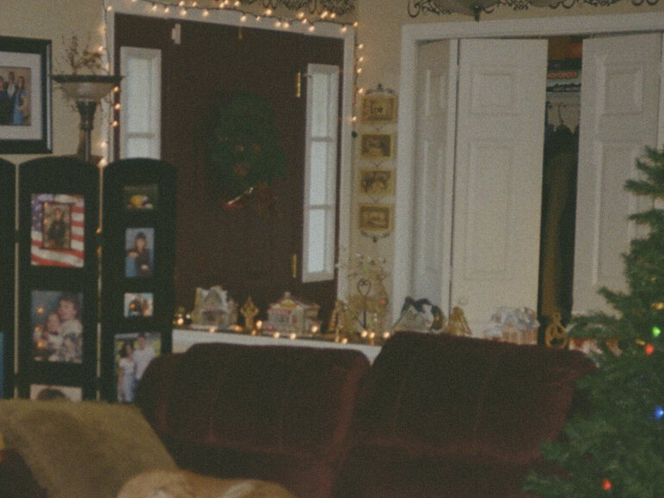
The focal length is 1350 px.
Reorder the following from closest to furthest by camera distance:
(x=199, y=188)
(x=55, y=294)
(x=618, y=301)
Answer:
(x=618, y=301), (x=55, y=294), (x=199, y=188)

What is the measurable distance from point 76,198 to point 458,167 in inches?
104

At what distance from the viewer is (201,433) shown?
14.3ft

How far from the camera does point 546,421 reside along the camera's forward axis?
12.9 feet

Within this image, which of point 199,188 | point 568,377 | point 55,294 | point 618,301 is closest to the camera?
point 618,301

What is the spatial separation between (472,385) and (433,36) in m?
3.82

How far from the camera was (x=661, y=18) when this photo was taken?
7.03 meters

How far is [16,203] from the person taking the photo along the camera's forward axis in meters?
5.39

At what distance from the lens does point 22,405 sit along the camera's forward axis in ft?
13.4

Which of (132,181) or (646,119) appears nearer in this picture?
(132,181)

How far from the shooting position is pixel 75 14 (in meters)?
5.85

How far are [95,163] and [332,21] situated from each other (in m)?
2.60

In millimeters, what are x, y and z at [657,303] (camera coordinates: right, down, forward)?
(541, 94, 2334)

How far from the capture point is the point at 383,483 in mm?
4114

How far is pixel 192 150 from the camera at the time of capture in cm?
672

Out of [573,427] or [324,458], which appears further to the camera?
[324,458]

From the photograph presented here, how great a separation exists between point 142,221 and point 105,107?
2.44 feet

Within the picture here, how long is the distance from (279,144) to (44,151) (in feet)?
5.79

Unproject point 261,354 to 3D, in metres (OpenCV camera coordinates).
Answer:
(-0.23, 0.35, 4.44)

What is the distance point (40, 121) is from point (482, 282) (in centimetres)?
274

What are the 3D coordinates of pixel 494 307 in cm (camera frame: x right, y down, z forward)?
(87, 32, 738)

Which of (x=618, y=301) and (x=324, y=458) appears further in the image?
(x=324, y=458)

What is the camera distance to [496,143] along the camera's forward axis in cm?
732
